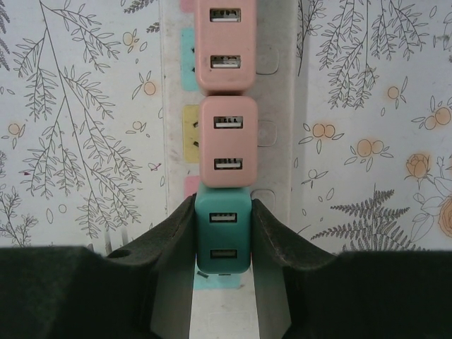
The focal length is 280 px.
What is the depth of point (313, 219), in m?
0.209
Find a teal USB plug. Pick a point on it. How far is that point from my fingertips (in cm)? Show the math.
Where the fingertips would meet: at (224, 204), depth ≈ 14.9 cm
Teal USB plug: at (223, 220), depth ≈ 12.5 cm
Ahead = object depth - fingertip depth = 12.5 - 14.9 = -2.4 cm
Right of the fingertips ≈ 0.0 cm
Down from the fingertips ≈ 0.4 cm
Total distance = √(ahead² + right² + down²) = √((-2.4)² + 0.0² + 0.4²) = 2.4 cm
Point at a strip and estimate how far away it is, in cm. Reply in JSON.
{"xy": [279, 106], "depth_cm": 16.4}
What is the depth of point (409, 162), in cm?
20.5
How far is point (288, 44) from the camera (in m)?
0.158
